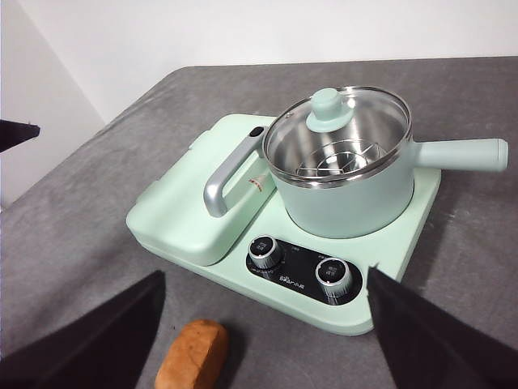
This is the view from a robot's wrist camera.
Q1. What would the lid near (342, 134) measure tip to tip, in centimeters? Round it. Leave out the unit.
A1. 15

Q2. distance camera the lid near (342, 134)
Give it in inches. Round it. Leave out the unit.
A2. 15

